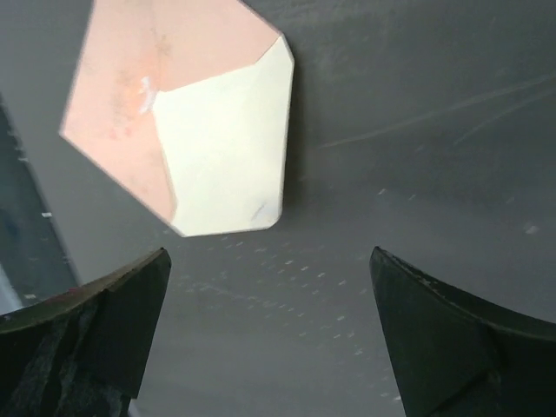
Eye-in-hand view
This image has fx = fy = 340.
The surface at [338, 107] vs the surface at [139, 379]: is the first one farther from the camera?
[A] Yes
[B] No
Answer:
[A] Yes
camera to the surface at [152, 208] distance pls
[A] 26.6 cm
[B] 12.7 cm
Answer:
[A] 26.6 cm
what is distance of the surface at [41, 113] to the camera
[A] 50.1 cm
[B] 26.4 cm
Answer:
[B] 26.4 cm
The surface at [95, 298] vs the surface at [296, 104]: is the first one farther from the camera?
[A] No
[B] Yes
Answer:
[A] No
For this image, determine the depth of the surface at [413, 387].
[A] 2.8 cm
[B] 5.4 cm
[C] 1.5 cm
[D] 10.4 cm
Answer:
[D] 10.4 cm
How far is the surface at [413, 387] away from the surface at [139, 379]?
[A] 9.2 cm
[B] 20.1 cm
Answer:
[A] 9.2 cm
